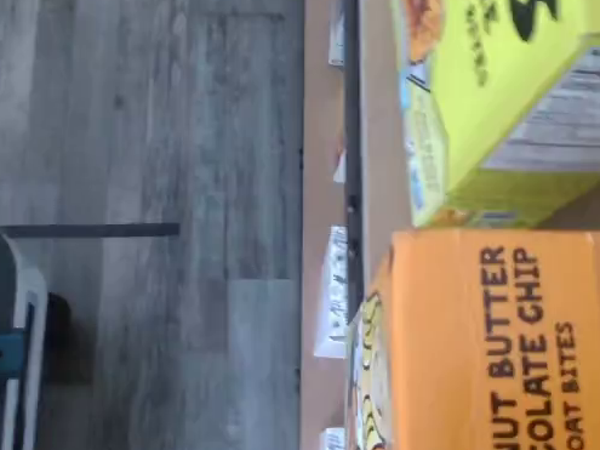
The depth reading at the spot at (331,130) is 39.8 inches.
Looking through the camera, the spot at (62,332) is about 36.7 inches away.
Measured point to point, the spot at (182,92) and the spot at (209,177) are 5.6 inches apart.
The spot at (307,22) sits 41.9 inches from the camera.
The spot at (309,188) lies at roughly 38.7 inches from the camera.
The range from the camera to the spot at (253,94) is 43.3 inches.
